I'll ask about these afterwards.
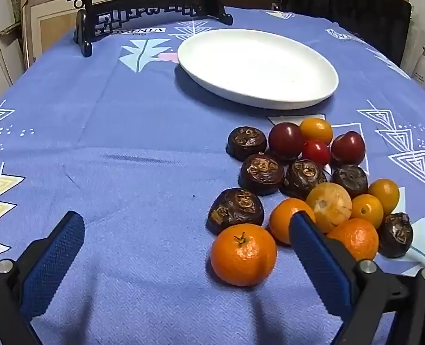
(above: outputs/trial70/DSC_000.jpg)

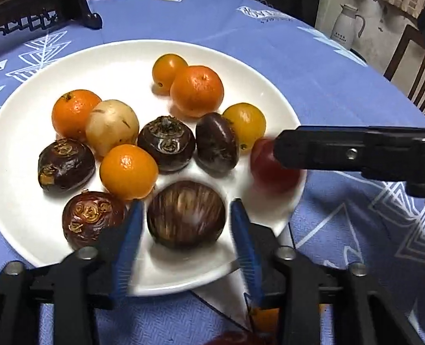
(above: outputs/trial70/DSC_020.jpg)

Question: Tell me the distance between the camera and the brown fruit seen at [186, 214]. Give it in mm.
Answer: 110 mm

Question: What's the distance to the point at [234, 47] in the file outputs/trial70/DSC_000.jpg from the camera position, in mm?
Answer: 427 mm

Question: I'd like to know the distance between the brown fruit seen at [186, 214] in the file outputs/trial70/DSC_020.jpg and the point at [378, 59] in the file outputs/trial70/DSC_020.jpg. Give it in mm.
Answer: 1569 mm

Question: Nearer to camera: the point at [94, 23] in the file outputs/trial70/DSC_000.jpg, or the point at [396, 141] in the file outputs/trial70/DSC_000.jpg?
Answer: the point at [396, 141] in the file outputs/trial70/DSC_000.jpg

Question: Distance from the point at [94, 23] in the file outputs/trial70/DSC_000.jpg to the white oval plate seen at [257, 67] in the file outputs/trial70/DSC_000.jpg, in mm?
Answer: 379 mm

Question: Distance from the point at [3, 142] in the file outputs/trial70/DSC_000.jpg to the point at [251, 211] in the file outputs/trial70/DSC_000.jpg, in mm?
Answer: 303 mm

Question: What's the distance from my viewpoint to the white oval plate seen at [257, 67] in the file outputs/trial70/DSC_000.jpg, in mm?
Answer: 388 mm

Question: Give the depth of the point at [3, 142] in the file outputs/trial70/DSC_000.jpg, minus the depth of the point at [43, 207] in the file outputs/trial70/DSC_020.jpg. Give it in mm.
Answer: 91 mm

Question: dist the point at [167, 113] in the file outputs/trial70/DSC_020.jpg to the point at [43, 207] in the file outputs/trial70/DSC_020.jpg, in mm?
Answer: 134 mm

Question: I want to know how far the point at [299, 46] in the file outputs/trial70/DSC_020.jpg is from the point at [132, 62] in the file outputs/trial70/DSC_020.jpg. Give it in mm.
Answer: 284 mm

